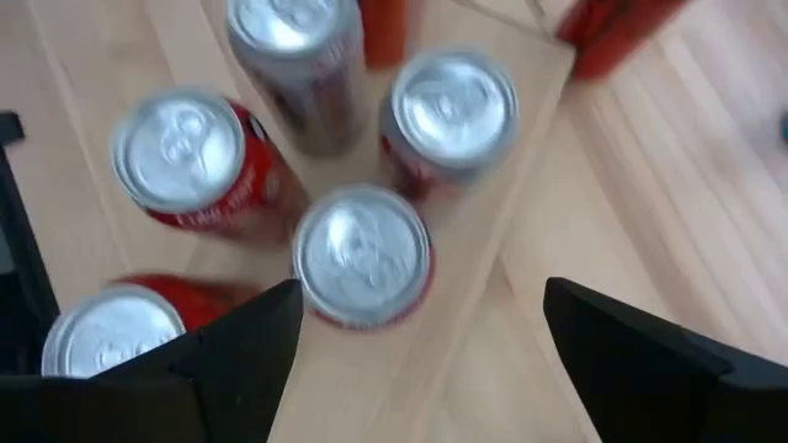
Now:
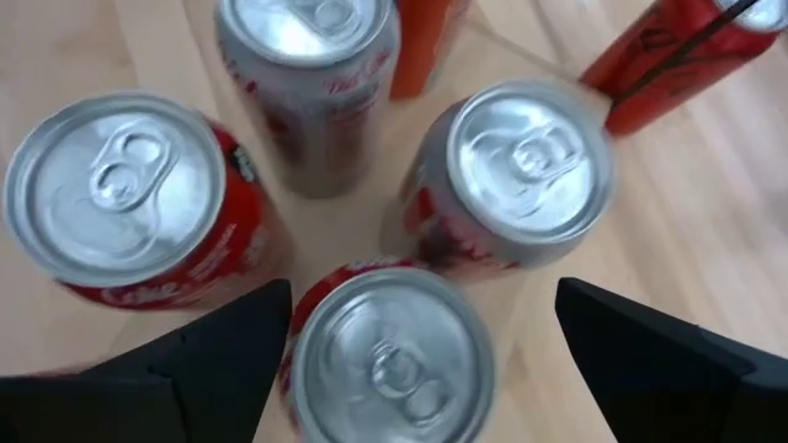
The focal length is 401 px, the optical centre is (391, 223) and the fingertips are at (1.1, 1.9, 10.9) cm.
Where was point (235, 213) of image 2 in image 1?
[254, 162]
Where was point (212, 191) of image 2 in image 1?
[236, 148]
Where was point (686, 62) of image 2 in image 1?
[633, 7]
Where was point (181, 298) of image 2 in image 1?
[225, 223]
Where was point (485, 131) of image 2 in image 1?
[422, 89]
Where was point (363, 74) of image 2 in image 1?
[334, 56]
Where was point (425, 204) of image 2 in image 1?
[387, 148]
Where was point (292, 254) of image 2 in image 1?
[305, 199]
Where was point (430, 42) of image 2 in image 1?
[399, 16]
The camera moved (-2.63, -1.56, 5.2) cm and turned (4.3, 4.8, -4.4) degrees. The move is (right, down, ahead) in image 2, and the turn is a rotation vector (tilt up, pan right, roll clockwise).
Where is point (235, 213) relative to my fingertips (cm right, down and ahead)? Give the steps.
In image 1: (254, 162)
Lens distortion: small
Without the rotation = (254, 162) rotated by (-4.3, -4.8, 4.4) degrees = (221, 179)
Disparity in y = 179 - 213 = -34 px
Pixels from centre = 179 - 223 = -44 px
Depth = (focal length * move down - pixels from centre * move ahead) / disparity = (401 * (-1.56) - (-44) * 5.2) / (-34) = (-625.56 - (-228.8)) / (-34) = -396.76 / (-34) = 11.7 cm
Right of the camera = (x - centre x) * depth / focal length = (235 - 391) * 11.7 / 401 = -4.6 cm
Down from the camera = (y - centre y) * depth / focal length = (213 - 223) * 11.7 / 401 = -0.3 cm
From the fingertips = (right, down, depth) - fingertips = (-4.6, -0.3, 11.7) - (1.1, 1.9, 10.9) = (-5.7, -2.2, 0.8) cm
Between the fingers? no
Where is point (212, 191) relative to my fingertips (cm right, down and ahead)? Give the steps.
In image 1: (236, 148)
Lens distortion: small
Without the rotation = (236, 148) rotated by (-4.3, -4.8, 4.4) degrees = (204, 163)
Disparity in y = 163 - 191 = -28 px
Pixels from centre = 163 - 223 = -60 px
Depth = (focal length * move down - pixels from centre * move ahead) / disparity = (401 * (-1.56) - (-60) * 5.2) / (-28) = (-625.56 - (-312)) / (-28) = -313.56 / (-28) = 11.2 cm
Right of the camera = (x - centre x) * depth / focal length = (212 - 391) * 11.2 / 401 = -5.0 cm
Down from the camera = (y - centre y) * depth / focal length = (191 - 223) * 11.2 / 401 = -0.9 cm
From the fingertips = (right, down, depth) - fingertips = (-5.0, -0.9, 11.2) - (1.1, 1.9, 10.9) = (-6.1, -2.8, 0.3) cm
Between the fingers? no
